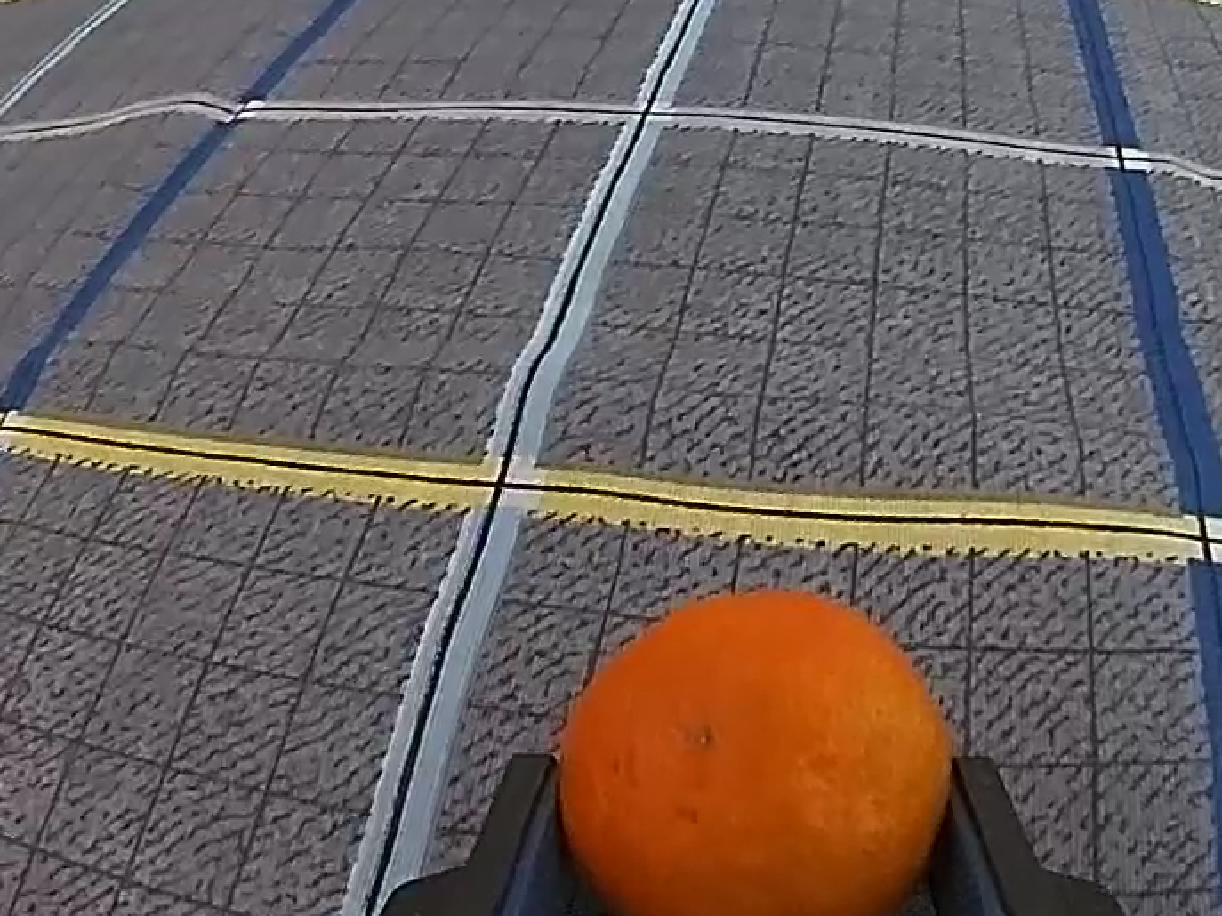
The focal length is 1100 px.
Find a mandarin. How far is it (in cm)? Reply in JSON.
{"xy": [756, 779], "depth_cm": 9.8}
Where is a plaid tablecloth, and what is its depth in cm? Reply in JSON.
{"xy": [934, 228], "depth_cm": 20.2}
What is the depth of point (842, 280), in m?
0.191
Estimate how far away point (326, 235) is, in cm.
20.4
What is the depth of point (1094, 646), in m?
0.142
